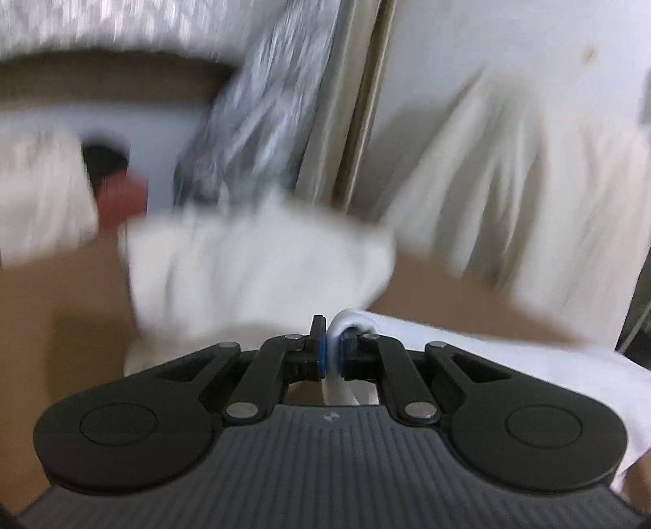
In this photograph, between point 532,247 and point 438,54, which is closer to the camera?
point 532,247

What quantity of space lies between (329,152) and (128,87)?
0.69m

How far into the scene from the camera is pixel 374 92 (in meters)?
0.96

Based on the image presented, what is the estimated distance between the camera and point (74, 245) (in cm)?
31.7

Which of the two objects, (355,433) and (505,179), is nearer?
(355,433)

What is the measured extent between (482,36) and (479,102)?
505mm

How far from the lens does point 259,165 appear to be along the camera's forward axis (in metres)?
0.89

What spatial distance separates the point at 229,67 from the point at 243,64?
4.6cm

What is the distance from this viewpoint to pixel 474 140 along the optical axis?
0.67m

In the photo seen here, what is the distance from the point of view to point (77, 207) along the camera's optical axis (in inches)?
13.93

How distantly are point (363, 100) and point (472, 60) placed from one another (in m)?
0.47

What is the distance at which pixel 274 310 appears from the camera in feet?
0.89

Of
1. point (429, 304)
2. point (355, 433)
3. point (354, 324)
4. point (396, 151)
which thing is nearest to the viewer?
point (355, 433)

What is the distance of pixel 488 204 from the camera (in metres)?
0.66

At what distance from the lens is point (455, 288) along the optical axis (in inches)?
20.95

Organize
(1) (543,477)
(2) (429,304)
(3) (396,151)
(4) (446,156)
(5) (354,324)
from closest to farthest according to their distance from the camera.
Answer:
(1) (543,477) < (5) (354,324) < (2) (429,304) < (4) (446,156) < (3) (396,151)

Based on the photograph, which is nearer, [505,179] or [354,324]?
[354,324]

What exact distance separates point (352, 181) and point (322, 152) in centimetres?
16.7

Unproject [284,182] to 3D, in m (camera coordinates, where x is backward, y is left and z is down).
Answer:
(-0.995, 0.154, -0.264)

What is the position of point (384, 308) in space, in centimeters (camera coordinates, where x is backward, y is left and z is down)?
(-42.2, -7.7, 6.7)

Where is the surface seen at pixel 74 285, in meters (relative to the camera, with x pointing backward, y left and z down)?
(-0.266, 0.308, 0.030)

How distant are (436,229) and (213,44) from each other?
28.92 inches

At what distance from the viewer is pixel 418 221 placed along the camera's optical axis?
0.79m
